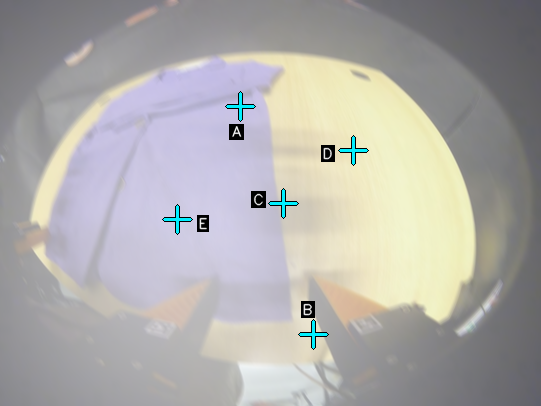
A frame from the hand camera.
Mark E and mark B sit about nineteen centimetres from each other.
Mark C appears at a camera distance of seventeen centimetres.
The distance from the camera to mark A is twenty-three centimetres.
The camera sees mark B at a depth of thirteen centimetres.
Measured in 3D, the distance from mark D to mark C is twelve centimetres.
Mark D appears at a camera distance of twenty centimetres.
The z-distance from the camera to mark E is sixteen centimetres.
